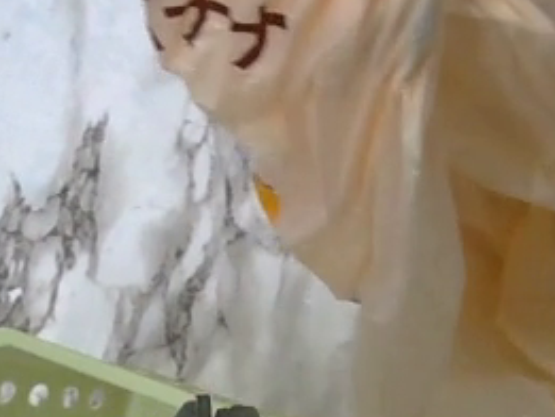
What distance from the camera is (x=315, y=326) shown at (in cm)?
31.2

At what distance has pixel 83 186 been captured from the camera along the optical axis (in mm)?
378

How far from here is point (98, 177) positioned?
376mm

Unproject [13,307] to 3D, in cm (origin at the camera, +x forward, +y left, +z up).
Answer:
(38.2, 12.3, -4.6)

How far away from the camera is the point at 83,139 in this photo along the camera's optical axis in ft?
1.262

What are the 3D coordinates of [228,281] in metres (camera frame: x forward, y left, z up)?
(0.334, 0.020, -0.030)

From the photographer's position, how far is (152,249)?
354 mm

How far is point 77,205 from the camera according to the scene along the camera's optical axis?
1.240ft

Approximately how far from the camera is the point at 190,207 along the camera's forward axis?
0.350 m

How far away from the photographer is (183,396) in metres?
0.234

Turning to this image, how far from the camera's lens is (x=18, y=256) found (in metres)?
0.387

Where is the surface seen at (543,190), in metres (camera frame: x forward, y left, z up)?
(0.170, -0.053, 0.003)
